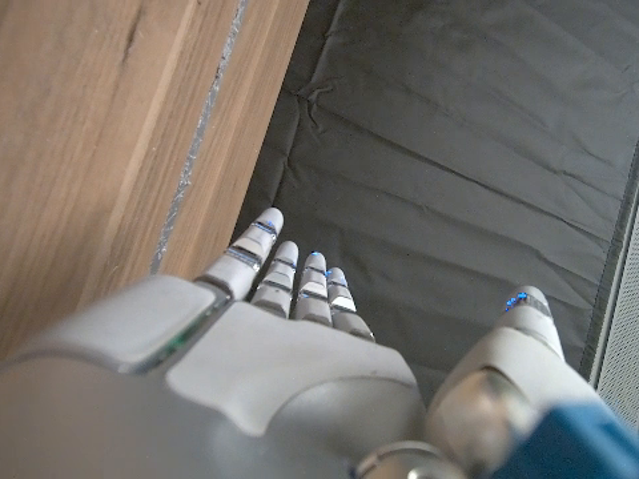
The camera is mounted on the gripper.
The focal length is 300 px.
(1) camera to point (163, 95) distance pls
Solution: Estimated at 0.232 meters.
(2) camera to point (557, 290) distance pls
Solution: Estimated at 0.589 meters.
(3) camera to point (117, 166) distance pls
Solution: Estimated at 0.209 meters.
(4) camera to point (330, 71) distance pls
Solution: Estimated at 0.584 meters.
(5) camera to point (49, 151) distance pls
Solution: Estimated at 0.160 meters.
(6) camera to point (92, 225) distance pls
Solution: Estimated at 0.204 meters.
